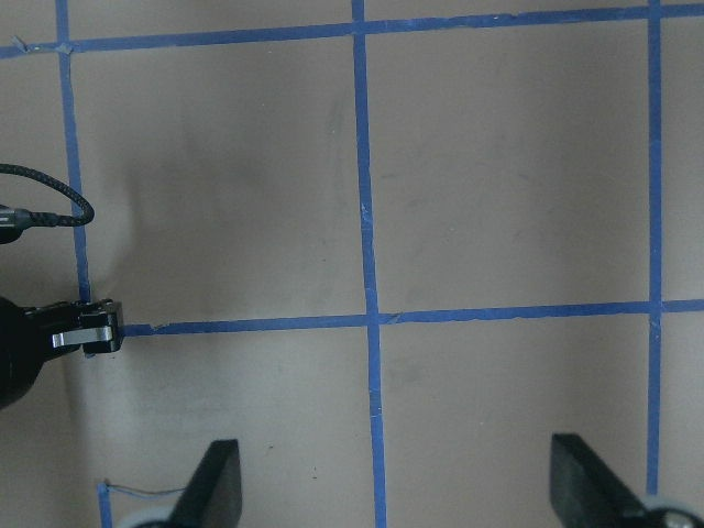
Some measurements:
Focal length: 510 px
Input: I'd like the distance from the camera to the point at <531, 163>. Reply in plain English.
Output: The depth at the point at <531, 163> is 42.1 centimeters.
Input: Estimate how far from the lens the point at <209, 124> is. Reply in plain English.
Output: The estimated depth of the point at <209, 124> from the camera is 42.3 centimeters.
Input: I want to know how far the point at <94, 84> is from the camera. Reply in plain English.
Output: The depth of the point at <94, 84> is 42.1 centimeters.
Input: The point at <59, 488> closer than 30 centimeters to the lens?
Output: No
Input: Give me the range from the camera to the point at <294, 490>. Reply in plain English.
Output: In camera coordinates, the point at <294, 490> has a depth of 45.5 centimeters.
